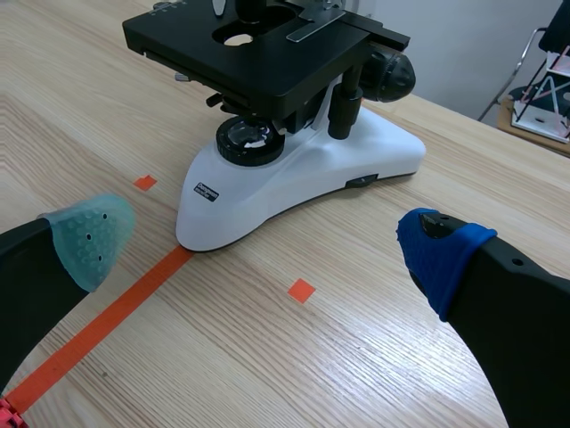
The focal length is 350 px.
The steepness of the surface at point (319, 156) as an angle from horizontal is 34 deg.
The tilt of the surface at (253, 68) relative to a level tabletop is 1 deg.
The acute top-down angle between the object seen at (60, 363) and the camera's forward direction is 32 deg.
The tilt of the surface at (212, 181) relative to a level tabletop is 28 deg.
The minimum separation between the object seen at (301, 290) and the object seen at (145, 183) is 199 millimetres.
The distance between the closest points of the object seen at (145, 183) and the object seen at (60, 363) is 92 millimetres.
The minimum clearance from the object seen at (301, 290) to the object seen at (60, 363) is 100 millimetres.
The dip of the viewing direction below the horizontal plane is 52 deg.
